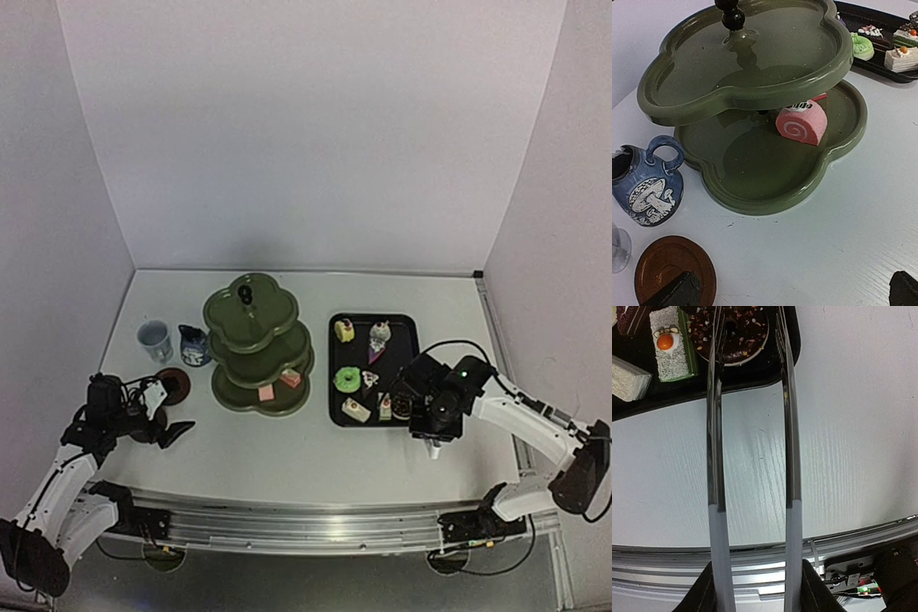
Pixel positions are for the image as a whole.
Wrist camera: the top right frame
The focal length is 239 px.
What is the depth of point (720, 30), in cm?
24.7
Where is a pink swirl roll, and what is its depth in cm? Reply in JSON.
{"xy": [802, 122], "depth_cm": 27.8}
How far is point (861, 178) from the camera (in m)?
0.28
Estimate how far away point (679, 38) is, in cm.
25.1
